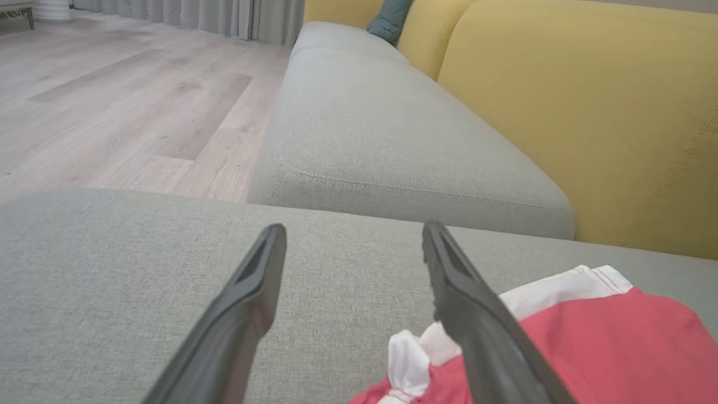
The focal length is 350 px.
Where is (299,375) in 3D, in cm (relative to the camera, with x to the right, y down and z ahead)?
(-3.4, 10.0, 19.7)

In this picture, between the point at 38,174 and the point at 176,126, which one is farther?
the point at 176,126

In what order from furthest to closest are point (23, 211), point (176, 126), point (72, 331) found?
point (176, 126), point (23, 211), point (72, 331)

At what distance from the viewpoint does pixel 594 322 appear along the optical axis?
0.250 metres

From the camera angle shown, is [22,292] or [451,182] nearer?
[22,292]

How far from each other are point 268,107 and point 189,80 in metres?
0.506

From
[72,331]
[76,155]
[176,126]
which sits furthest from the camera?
[176,126]

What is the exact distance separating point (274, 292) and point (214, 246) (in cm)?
21.7

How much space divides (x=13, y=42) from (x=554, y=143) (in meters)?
2.726

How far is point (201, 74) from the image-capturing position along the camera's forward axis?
2.004 metres

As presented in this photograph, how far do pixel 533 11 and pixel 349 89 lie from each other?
558 millimetres

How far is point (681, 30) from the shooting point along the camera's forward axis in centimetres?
54.4

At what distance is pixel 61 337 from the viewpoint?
0.622 ft

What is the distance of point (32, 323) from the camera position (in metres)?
0.193

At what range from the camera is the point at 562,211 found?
23.95 inches

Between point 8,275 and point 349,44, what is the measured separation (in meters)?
1.627

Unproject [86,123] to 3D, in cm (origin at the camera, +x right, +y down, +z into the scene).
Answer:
(-97.0, -27.9, 119.2)

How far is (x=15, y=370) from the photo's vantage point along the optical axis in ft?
0.556

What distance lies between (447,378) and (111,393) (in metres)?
0.168

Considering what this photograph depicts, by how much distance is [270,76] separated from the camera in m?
2.280

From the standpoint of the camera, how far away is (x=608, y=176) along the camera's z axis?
61.1cm

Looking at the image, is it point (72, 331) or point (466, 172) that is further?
point (466, 172)

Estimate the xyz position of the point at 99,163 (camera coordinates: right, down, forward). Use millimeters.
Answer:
(-779, -115, 1007)
